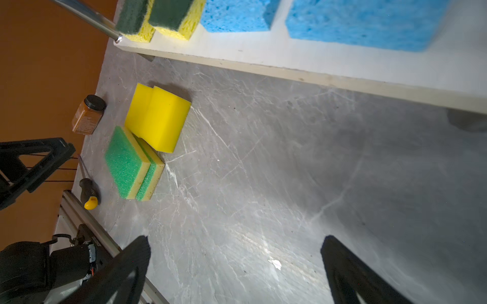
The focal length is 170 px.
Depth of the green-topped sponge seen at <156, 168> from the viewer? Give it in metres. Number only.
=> 0.281
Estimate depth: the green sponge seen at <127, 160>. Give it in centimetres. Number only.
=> 27.7
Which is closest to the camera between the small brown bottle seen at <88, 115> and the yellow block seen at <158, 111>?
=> yellow block
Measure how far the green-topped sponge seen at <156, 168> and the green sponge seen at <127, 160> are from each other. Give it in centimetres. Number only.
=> 4.6
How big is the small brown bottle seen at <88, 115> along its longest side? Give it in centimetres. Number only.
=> 11.2
